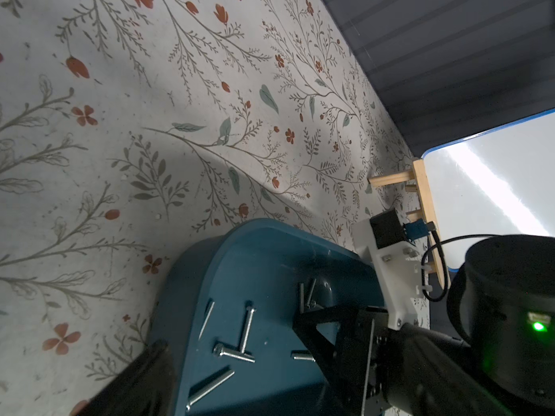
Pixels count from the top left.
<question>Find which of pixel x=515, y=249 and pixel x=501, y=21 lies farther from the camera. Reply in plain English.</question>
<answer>I'd go with pixel x=501, y=21.</answer>
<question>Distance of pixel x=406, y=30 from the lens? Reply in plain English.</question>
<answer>Estimated at 44.3cm.</answer>
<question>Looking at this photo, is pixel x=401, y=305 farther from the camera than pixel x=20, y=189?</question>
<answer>Yep.</answer>
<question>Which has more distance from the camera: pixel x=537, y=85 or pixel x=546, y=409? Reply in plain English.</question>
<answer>The farther one is pixel x=537, y=85.</answer>
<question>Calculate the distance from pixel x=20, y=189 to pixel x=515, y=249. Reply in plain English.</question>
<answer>Roughly 24.4cm in a straight line.</answer>
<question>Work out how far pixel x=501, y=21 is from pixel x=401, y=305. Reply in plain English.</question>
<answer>It comes to 47.0cm.</answer>
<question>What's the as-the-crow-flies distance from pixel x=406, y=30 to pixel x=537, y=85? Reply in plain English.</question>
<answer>Approximately 28.0cm.</answer>
